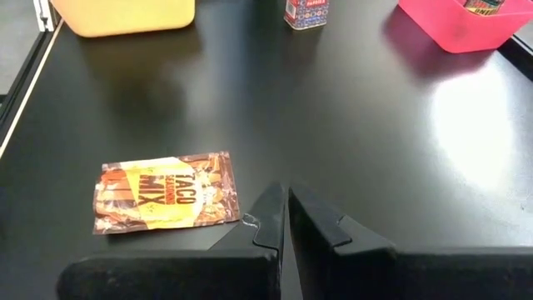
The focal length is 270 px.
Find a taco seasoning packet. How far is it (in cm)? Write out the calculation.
Position in the image: (171, 192)
Endpoints: (93, 201), (234, 186)
Apparent size = sqrt((234 - 93)^2 + (201 - 186)^2) = 142 px
True size: about 12.5 cm
Distance = focal length * true size / apparent size = 270 * 12.5 / 142 = 23.8 cm
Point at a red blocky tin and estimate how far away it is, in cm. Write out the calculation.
Position in the image: (306, 20)
Endpoints: (285, 15), (326, 15)
Apparent size = 326 - 285 = 41 px
True size: about 6.9 cm
Distance = focal length * true size / apparent size = 270 * 6.9 / 41 = 45.4 cm
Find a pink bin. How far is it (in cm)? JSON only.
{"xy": [463, 32], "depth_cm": 40.9}
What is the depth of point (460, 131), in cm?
33.8
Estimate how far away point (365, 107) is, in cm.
35.3
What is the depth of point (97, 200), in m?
0.23
